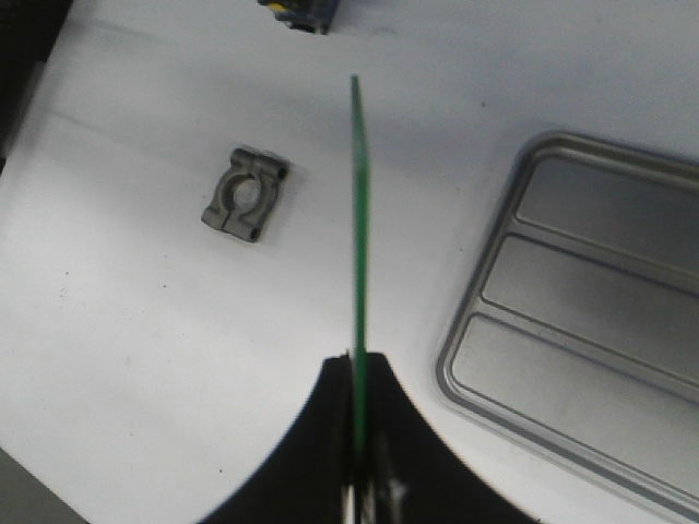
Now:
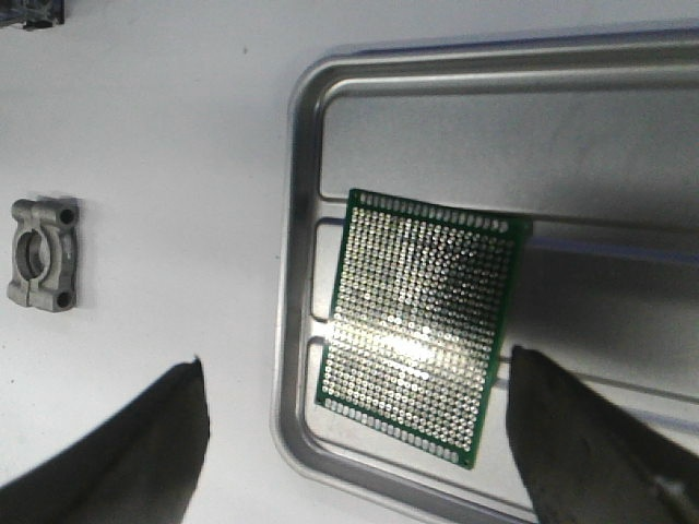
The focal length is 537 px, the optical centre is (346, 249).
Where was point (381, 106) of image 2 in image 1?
[583, 172]
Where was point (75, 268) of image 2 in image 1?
[268, 212]
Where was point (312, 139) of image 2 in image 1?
[523, 178]
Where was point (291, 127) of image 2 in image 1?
[514, 165]
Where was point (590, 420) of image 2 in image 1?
on the gripper
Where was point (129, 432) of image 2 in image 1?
on the gripper
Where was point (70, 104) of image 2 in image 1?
[309, 93]
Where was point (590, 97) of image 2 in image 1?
out of view
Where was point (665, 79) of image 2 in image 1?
out of view
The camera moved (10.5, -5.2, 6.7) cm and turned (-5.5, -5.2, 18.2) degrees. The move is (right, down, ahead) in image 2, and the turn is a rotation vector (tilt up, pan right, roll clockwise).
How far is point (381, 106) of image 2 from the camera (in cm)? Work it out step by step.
In image 1: (583, 172)
Lens distortion: small
With the camera's turn undone = (583, 172) rotated by (5.5, 5.2, -18.2) degrees = (602, 31)
Parallax in x = 602 - 381 = 221 px
Pixels from centre = 602 - 346 = 256 px
Depth = (focal length * move right - pixels from centre * move ahead) / parallax = (537 * 10.5 - 256 * 6.7) / 221 = (5638.5 - 1715.2) / 221 = 3923.3 / 221 = 17.8 cm
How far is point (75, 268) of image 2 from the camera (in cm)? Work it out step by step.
In image 1: (268, 212)
Lens distortion: small
With the camera's turn undone = (268, 212) rotated by (5.5, 5.2, -18.2) degrees = (300, 180)
Parallax in x = 300 - 75 = 225 px
Pixels from centre = 300 - 346 = -46 px
Depth = (focal length * move right - pixels from centre * move ahead) / parallax = (537 * 10.5 - (-46) * 6.7) / 225 = (5638.5 - (-308.2)) / 225 = 5946.7 / 225 = 26.4 cm
